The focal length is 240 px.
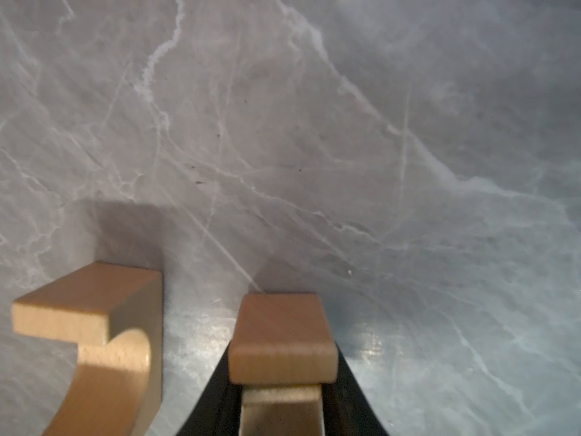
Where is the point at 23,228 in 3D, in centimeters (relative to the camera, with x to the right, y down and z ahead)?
(-10.8, 0.4, 9.5)

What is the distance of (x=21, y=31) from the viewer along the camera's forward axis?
82 mm

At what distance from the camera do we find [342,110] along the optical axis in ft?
0.274

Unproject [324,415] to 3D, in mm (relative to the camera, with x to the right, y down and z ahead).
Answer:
(10, 56, 76)

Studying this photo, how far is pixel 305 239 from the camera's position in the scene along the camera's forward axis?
0.092 meters

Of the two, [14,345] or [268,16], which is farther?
[14,345]

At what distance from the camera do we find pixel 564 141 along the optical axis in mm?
83

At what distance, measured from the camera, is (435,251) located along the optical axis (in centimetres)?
9.1

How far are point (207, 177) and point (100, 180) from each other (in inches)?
1.63

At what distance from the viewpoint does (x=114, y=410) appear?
8.5cm

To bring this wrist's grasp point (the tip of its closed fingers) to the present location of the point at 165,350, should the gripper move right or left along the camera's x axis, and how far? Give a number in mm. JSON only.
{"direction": "left", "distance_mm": 48}

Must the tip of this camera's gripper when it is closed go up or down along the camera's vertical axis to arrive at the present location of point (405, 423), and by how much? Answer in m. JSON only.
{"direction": "down", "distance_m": 0.032}

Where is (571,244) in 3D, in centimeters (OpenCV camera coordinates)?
(9.8, 0.9, 9.0)

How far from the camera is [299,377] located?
68mm

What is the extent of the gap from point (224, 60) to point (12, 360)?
0.152 meters

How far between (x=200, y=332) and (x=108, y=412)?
0.121ft

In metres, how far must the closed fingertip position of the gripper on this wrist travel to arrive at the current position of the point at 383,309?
0.043

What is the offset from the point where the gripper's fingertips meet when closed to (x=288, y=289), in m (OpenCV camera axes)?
(0.004, -0.022, 0.000)

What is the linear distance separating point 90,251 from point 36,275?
2.7cm

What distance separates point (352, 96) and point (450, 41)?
0.034 metres

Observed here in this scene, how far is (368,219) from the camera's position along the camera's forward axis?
9.0 cm

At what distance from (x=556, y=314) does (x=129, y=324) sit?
5.90 inches

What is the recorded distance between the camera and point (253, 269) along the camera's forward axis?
0.095 m
